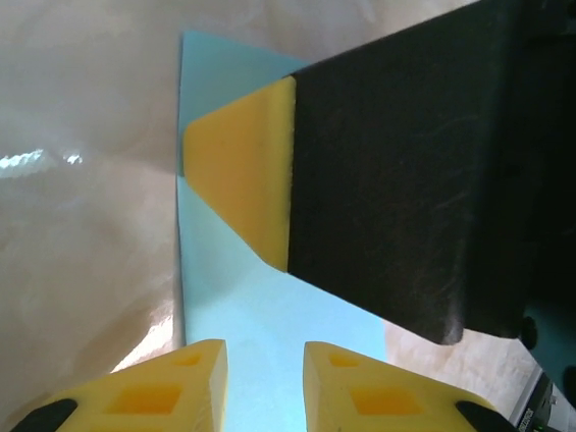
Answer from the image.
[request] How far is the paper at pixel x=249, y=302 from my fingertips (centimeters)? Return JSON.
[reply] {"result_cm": 3.0}
